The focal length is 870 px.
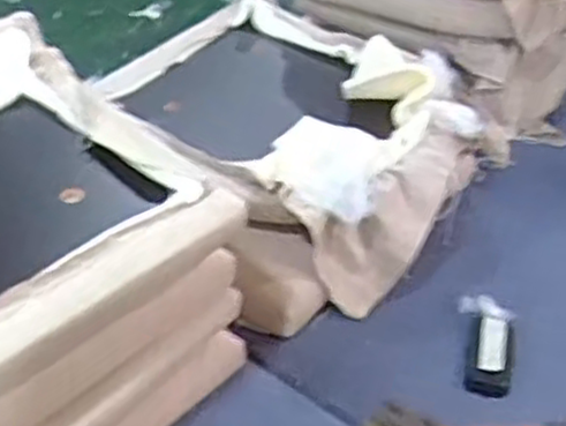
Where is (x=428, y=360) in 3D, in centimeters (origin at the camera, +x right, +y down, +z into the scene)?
(16.8, 16.9, 101.8)

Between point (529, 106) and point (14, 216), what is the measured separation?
2.782 ft

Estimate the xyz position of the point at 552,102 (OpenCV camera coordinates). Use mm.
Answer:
(432, -177, 1370)

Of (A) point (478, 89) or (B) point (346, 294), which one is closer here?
(B) point (346, 294)

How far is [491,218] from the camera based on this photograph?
119.8 centimetres

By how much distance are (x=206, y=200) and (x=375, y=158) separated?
0.32 metres

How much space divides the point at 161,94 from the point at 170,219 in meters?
0.46

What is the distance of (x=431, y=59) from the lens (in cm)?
116.3

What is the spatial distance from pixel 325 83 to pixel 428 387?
1.495 ft

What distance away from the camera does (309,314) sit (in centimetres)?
104.1

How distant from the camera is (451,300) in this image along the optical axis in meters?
1.09

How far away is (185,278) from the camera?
2.819 ft

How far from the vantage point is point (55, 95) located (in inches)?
37.20

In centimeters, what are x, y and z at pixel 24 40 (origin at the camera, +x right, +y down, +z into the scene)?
(-28.8, -19.2, 96.4)

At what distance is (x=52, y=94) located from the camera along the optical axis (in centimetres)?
94.7

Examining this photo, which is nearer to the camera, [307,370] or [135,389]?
[135,389]

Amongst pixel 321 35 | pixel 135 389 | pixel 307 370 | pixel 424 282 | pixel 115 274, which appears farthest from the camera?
pixel 321 35

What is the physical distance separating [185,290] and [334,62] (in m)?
0.57

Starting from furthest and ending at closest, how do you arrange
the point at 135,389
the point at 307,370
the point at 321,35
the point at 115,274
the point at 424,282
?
the point at 321,35, the point at 424,282, the point at 307,370, the point at 135,389, the point at 115,274

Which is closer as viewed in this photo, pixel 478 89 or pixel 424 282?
pixel 424 282

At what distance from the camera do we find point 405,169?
3.523 ft

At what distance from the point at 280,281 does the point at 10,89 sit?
37.4 cm

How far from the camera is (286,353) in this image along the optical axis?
40.10 inches
